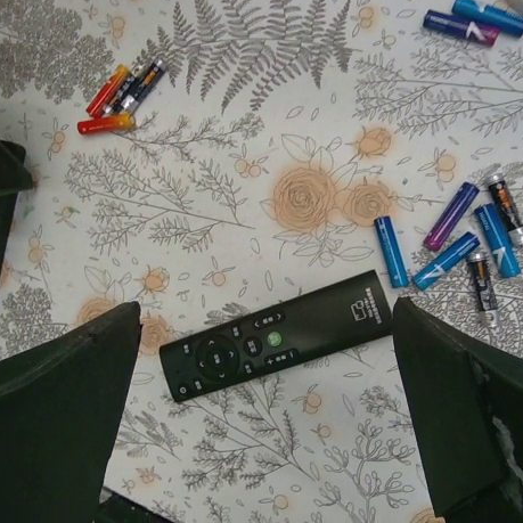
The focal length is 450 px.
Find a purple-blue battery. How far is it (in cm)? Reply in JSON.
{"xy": [468, 191], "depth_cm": 25.4}
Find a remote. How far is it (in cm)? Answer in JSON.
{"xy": [344, 315], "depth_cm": 26.5}
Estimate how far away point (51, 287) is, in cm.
33.5
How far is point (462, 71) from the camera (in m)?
0.266
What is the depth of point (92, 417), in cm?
10.9
